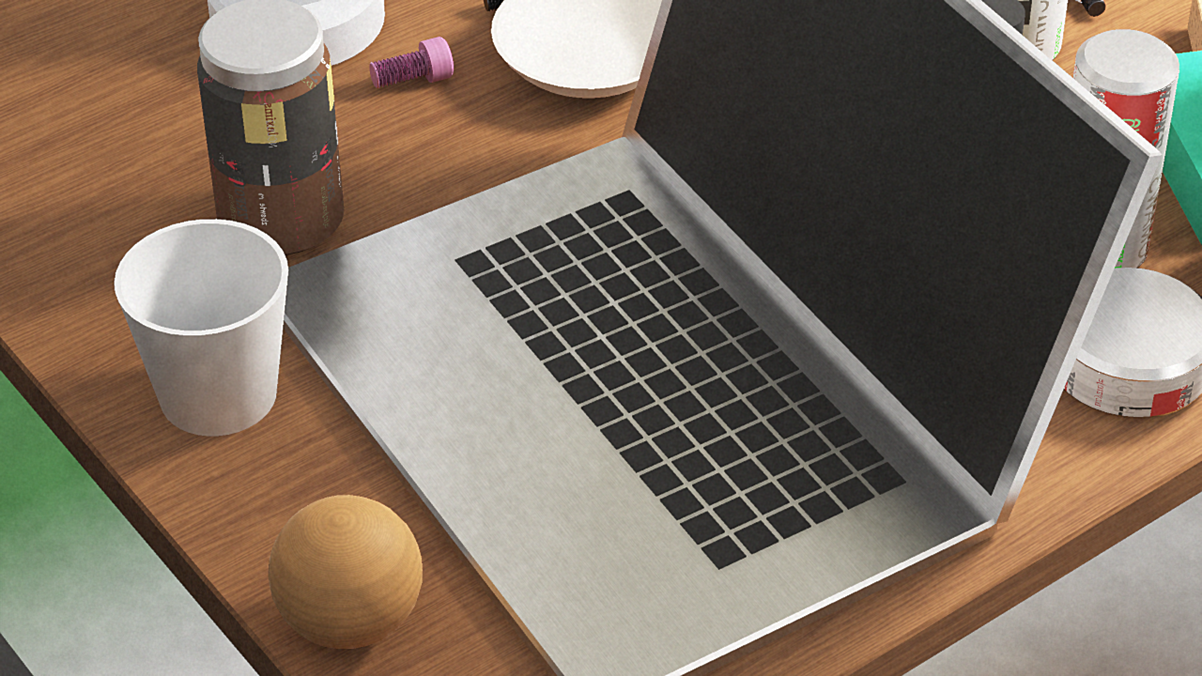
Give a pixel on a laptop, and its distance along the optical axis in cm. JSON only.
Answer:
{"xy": [741, 328], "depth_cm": 148.1}

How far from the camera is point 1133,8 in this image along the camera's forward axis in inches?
67.03

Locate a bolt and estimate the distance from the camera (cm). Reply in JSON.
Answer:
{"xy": [415, 65], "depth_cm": 164.0}

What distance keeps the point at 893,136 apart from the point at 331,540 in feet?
1.150

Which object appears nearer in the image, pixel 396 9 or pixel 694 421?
pixel 694 421

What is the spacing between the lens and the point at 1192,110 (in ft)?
5.164

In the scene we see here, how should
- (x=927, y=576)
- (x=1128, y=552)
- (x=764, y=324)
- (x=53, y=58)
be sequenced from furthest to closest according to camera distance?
(x=1128, y=552) > (x=53, y=58) > (x=764, y=324) > (x=927, y=576)

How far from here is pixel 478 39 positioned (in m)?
1.685

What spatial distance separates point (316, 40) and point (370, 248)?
12.4 centimetres

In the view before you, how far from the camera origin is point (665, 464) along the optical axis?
55.48 inches

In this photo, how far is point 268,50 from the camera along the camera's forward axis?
146.6cm

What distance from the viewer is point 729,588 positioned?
135.0cm

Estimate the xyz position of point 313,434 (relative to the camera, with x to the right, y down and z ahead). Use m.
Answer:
(-0.148, 0.049, 1.445)

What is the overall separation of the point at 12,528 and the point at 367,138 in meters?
0.870

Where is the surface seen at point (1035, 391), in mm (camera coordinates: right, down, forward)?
(208, 26, 1346)

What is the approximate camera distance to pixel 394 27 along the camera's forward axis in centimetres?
169.5

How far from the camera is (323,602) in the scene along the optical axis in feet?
4.244

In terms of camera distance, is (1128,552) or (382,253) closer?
(382,253)

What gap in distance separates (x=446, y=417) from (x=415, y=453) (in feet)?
0.098
